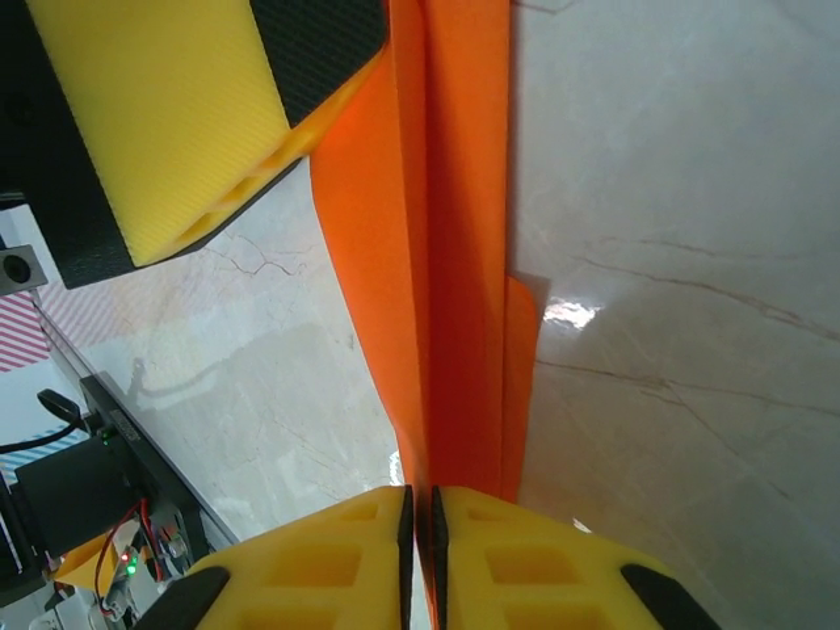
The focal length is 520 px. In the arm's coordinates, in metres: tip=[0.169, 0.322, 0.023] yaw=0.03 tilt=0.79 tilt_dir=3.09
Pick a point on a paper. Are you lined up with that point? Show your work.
Paper: at (453, 263)
Spot straight below the gripper: (422, 511)
Gap right in the image ≈ -0.003 m
Gap up in the image ≈ 0.043 m
Image right, in the arm's axes = (cos(yaw), sin(yaw)) = (cos(0.03), sin(0.03)) = (1.000, 0.030)
Image up, in the arm's axes = (-sin(yaw), cos(yaw)) = (-0.030, 1.000)
Move = gap right · image right + gap up · image up = -0.003 · (1.000, 0.030) + 0.043 · (-0.030, 1.000) = (-0.004, 0.043) m
Target = tip + move = (0.169, 0.322) + (-0.004, 0.043) = (0.165, 0.365) m
Distance to move = √((-0.004)² + 0.043²) = 0.043 m
Lined up (within 0.02 m)? 0.043 ≥ 0.02, so no
